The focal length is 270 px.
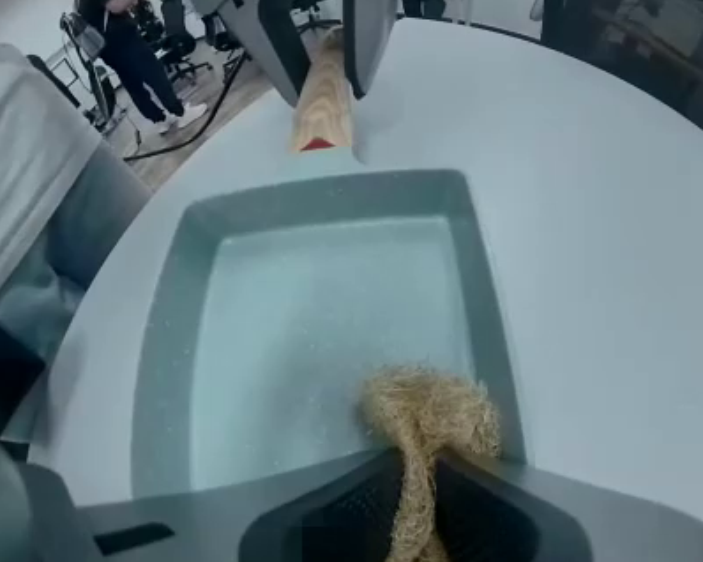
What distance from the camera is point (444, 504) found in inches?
2.88

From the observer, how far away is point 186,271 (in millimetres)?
148

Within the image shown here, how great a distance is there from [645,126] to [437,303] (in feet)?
1.157

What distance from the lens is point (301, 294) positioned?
0.466 ft

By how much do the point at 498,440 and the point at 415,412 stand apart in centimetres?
4.0

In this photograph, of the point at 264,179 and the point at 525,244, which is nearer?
the point at 525,244

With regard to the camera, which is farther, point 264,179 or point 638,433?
point 264,179

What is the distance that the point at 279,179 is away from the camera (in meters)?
0.139

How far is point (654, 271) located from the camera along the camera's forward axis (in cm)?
10.3

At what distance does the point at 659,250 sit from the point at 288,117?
1.046 ft

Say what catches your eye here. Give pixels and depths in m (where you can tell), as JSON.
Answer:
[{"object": "tan fibre scrubber", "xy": [426, 435], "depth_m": 0.096}, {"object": "black office chair", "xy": [687, 11]}, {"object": "pale green rectangular pan", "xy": [308, 322], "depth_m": 0.134}]

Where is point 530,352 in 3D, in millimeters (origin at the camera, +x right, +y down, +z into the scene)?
(83, 32, 103)

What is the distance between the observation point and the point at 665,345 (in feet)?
0.265

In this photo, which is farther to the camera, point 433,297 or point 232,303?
point 232,303

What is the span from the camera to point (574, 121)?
183mm

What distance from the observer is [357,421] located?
0.115 meters

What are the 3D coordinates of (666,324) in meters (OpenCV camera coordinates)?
(0.180, 0.017, 0.085)

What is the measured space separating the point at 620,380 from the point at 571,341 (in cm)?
3.5
